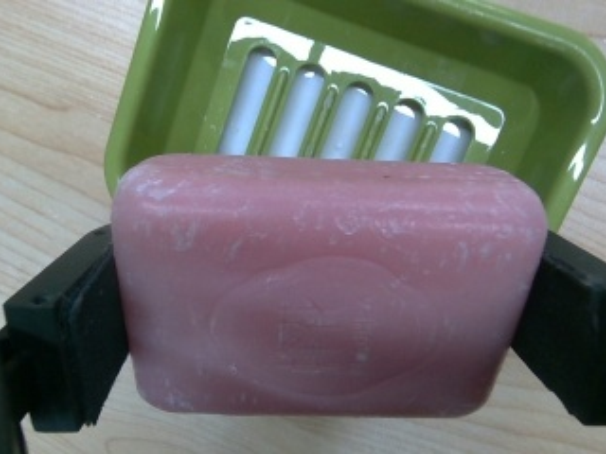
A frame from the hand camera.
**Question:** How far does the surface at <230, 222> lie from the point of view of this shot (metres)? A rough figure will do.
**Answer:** I'd say 0.06m.

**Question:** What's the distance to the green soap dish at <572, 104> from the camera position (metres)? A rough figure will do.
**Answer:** Roughly 0.11m from the viewpoint.

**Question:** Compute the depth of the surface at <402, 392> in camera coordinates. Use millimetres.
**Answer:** Roughly 78mm from the viewpoint.

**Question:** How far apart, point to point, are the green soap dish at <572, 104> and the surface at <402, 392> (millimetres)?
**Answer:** That's roughly 87mm.

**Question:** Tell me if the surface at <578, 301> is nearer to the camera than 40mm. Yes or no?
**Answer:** No

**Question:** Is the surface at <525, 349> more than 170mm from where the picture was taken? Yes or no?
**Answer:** No

